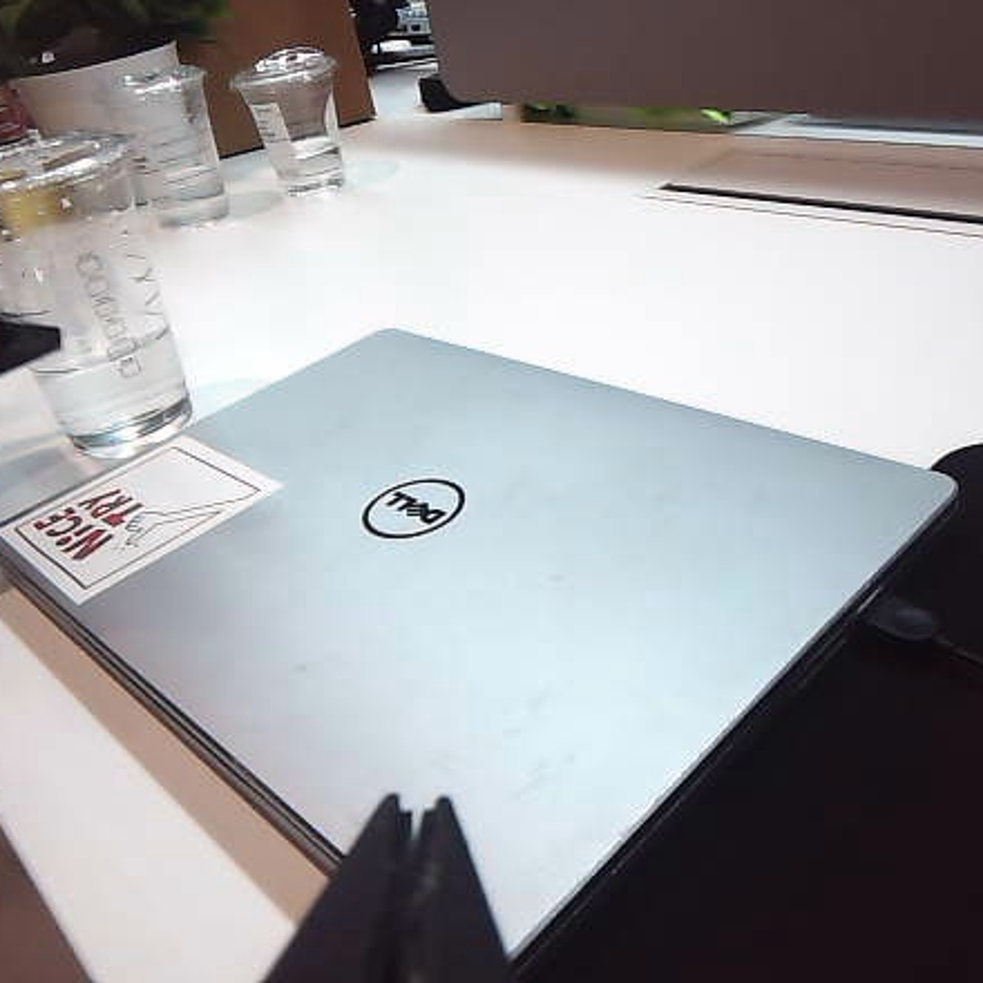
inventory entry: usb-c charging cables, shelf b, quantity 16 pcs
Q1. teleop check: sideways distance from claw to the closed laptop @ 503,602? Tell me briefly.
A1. From here, 0.1 cm to the right.

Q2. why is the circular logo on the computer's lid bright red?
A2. it isn't red, the circular logo is black.

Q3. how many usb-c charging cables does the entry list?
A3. 16 pcs

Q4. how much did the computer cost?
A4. can't tell from a photo

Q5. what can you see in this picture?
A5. a closed silver laptop with a sticker, some clear cups of liquid, a potted plant and a black gripper, on and around a white table.

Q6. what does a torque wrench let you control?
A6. how tightly a bolt is turned

